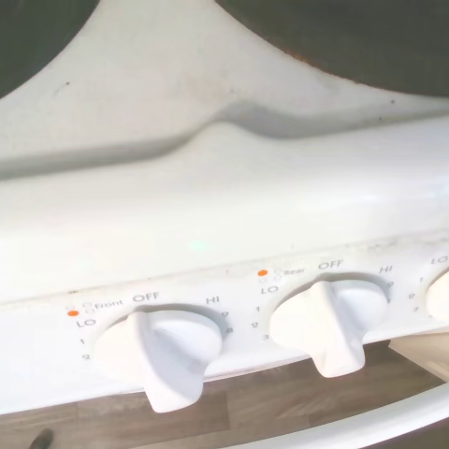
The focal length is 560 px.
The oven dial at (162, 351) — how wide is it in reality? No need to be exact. 3 cm
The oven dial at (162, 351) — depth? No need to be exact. 21 cm
